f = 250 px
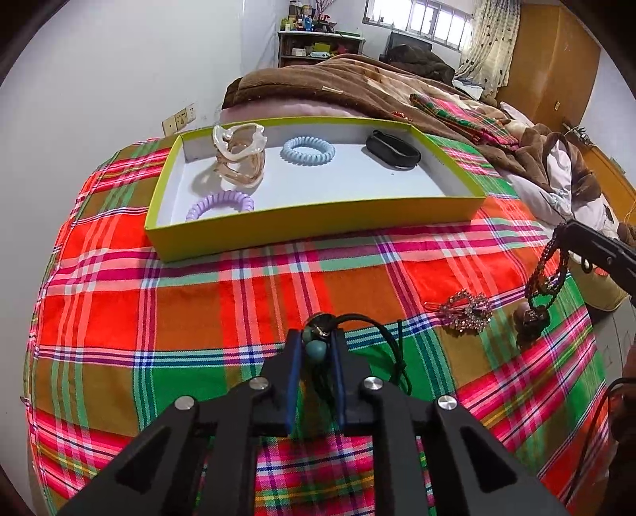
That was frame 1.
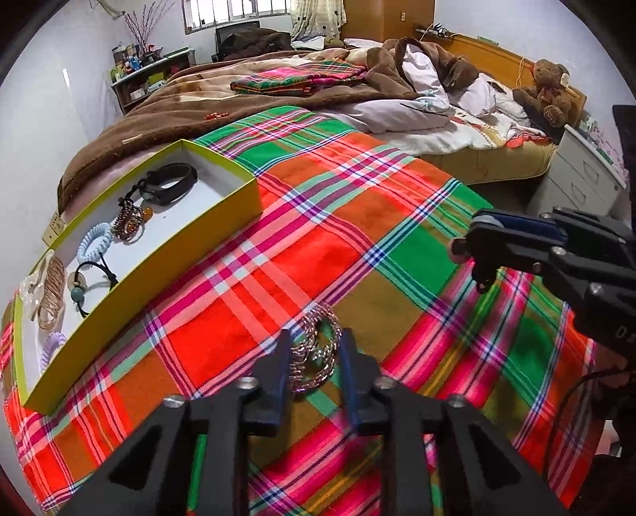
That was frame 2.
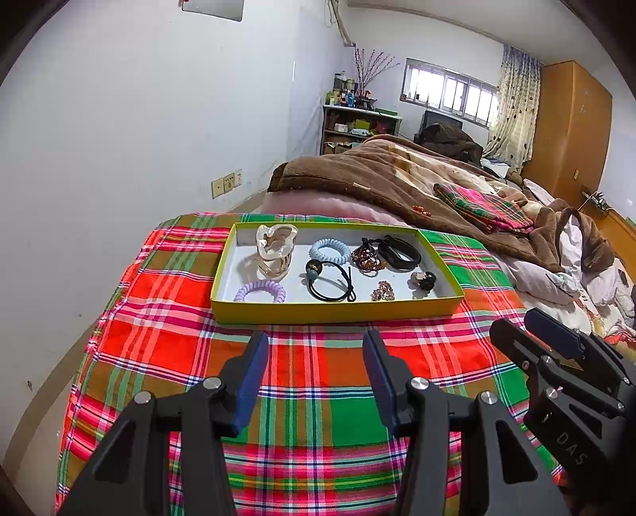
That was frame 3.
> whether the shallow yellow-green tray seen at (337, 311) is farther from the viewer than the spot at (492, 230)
no
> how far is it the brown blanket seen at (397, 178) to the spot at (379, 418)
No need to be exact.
661 millimetres
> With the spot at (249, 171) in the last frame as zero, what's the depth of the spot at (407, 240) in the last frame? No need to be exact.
-962 millimetres
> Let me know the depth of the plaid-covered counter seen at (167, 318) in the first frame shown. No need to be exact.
124 millimetres
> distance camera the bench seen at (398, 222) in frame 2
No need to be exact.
171 millimetres
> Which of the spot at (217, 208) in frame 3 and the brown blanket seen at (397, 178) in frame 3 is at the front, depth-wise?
the brown blanket seen at (397, 178) in frame 3
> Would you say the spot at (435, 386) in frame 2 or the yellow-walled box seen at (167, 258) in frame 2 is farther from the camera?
the yellow-walled box seen at (167, 258) in frame 2
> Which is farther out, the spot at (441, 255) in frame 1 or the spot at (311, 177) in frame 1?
the spot at (311, 177) in frame 1
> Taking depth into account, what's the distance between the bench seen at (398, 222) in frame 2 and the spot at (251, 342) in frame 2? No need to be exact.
130 millimetres
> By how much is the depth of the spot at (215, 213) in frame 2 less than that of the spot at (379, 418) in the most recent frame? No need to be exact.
23 millimetres
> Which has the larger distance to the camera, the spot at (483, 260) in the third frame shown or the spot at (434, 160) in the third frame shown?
the spot at (434, 160) in the third frame shown
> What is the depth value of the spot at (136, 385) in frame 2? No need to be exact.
109 millimetres
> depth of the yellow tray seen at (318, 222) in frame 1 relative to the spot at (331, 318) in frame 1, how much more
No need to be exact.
29 millimetres
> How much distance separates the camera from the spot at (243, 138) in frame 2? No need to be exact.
256 millimetres
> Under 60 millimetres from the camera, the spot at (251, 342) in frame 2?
no
